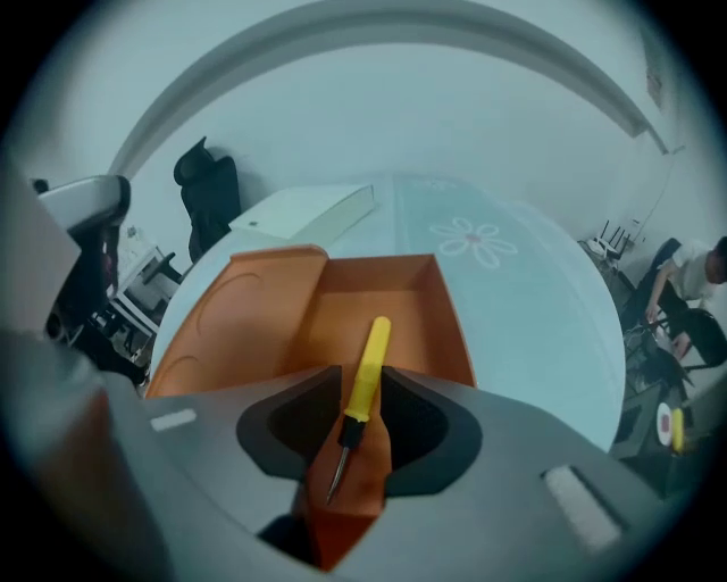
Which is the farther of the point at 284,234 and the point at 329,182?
the point at 329,182

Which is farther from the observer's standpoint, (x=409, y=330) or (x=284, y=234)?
(x=284, y=234)

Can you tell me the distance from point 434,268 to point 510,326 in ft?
0.388

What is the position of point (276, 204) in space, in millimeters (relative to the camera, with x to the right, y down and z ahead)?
(-234, -224, 403)

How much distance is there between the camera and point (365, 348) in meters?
0.159

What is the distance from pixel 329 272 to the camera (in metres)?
0.204

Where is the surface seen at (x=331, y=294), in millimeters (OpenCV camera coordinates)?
(-45, 9, 227)

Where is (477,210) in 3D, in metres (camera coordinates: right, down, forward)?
(0.285, -0.194, 0.366)

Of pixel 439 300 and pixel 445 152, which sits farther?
pixel 445 152

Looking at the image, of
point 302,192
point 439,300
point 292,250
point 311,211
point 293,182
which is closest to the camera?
point 439,300

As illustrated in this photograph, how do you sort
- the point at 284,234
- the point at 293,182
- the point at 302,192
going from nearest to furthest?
the point at 284,234, the point at 302,192, the point at 293,182

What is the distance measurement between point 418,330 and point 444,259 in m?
0.139

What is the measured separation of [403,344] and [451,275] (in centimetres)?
13.0

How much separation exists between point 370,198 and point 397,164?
1.733 feet

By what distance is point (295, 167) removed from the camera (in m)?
0.746

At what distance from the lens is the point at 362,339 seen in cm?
18.1

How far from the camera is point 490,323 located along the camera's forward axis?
0.172 meters

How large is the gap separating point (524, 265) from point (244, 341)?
1.284 ft

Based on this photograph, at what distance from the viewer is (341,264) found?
196mm

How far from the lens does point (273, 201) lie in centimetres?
42.8

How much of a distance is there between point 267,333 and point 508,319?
25.6 cm

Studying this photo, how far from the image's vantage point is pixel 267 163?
0.718m

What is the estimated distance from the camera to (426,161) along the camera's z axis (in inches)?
27.79
